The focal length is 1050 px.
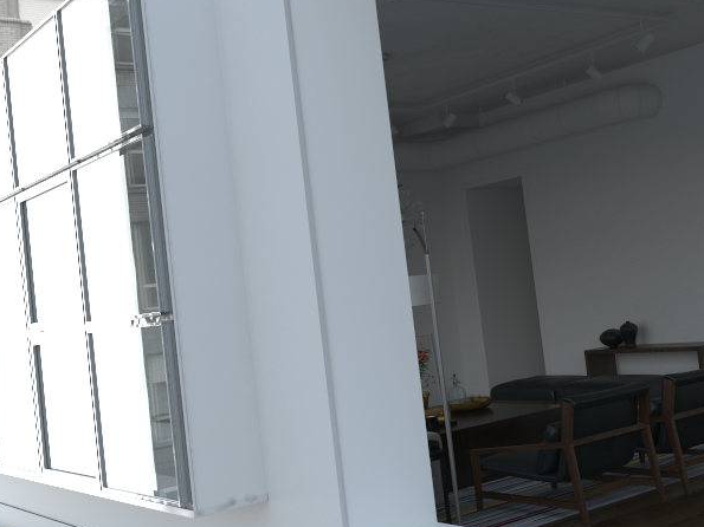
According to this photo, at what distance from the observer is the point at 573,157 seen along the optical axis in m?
10.3

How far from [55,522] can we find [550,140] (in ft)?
20.0

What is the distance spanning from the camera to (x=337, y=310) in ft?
11.1

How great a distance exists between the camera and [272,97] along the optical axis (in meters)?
4.21

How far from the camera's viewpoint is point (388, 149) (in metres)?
3.54

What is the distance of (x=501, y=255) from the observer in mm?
11987

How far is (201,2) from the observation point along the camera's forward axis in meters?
4.52

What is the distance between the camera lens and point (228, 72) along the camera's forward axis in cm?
450

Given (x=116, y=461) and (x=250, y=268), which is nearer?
(x=250, y=268)

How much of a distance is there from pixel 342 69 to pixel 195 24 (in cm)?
126

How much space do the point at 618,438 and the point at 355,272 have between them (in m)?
3.06

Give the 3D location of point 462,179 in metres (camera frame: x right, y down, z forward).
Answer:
(1.25, -0.96, 11.80)

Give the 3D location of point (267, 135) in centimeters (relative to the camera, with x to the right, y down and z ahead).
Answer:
(-34, -52, 426)

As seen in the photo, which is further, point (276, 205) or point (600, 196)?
point (600, 196)

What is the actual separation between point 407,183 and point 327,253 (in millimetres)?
8549

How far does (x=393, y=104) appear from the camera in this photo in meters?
10.3

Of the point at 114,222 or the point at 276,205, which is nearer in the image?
the point at 276,205

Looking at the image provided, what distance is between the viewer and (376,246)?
348cm

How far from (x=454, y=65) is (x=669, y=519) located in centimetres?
454

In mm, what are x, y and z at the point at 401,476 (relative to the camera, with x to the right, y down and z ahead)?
(164, 695, 3450)

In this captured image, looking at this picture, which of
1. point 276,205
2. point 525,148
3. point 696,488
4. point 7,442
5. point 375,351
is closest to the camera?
point 375,351

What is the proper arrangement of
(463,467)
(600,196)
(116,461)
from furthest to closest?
(116,461), (600,196), (463,467)

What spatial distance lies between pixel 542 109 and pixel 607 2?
291 cm
